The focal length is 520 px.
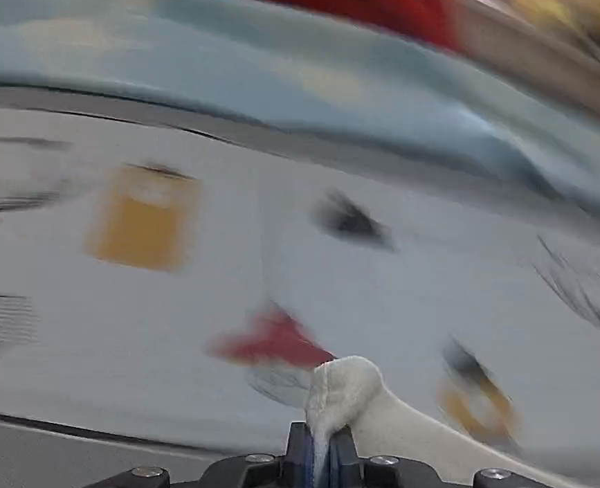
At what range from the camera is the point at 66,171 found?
39.2cm

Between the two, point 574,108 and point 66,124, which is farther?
point 574,108

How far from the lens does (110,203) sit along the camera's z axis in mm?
376

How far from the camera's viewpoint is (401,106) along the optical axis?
2.112 feet

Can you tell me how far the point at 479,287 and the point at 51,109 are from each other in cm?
44.0

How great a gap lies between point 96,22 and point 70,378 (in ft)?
1.635

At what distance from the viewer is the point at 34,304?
0.283 meters

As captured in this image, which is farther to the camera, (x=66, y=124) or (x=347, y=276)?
(x=66, y=124)

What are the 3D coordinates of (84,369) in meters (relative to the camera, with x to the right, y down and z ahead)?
(-0.119, 0.065, 0.260)

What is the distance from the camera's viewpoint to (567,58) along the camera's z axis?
1.256 metres

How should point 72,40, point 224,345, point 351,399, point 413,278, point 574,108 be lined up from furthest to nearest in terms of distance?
1. point 574,108
2. point 72,40
3. point 413,278
4. point 224,345
5. point 351,399

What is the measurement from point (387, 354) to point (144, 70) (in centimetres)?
41.0

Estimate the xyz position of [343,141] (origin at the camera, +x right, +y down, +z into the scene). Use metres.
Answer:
(0.048, -0.117, 0.579)

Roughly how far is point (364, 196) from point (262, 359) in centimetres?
23.8

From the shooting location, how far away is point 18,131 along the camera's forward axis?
0.418 metres

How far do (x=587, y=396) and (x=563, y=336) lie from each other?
0.068 m

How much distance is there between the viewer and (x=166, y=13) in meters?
0.642

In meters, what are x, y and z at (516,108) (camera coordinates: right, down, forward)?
(0.349, -0.231, 0.777)

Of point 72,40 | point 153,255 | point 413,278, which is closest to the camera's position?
point 153,255

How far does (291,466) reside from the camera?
106 millimetres

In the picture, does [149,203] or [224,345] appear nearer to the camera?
[224,345]

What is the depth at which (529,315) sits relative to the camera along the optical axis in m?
0.421

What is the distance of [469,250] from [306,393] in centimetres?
25.7
